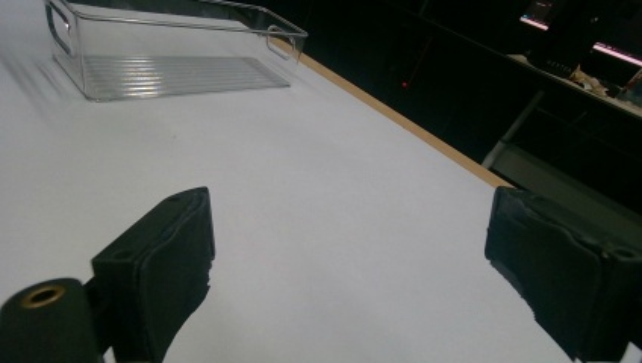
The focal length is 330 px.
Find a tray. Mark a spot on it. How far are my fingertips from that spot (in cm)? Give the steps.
Where the fingertips would meet: at (346, 200), depth ≈ 11.2 cm
Tray: at (137, 40), depth ≈ 28.9 cm
Ahead = object depth - fingertip depth = 28.9 - 11.2 = 17.7 cm
Right of the fingertips ≈ -17.1 cm
Down from the fingertips ≈ -13.2 cm
Total distance = sqrt(ahead^2 + right^2 + down^2) = sqrt(17.7^2 + (-17.1)^2 + (-13.2)^2) = 27.9 cm
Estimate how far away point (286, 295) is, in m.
0.200
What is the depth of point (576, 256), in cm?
6.4
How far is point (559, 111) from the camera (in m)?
1.459
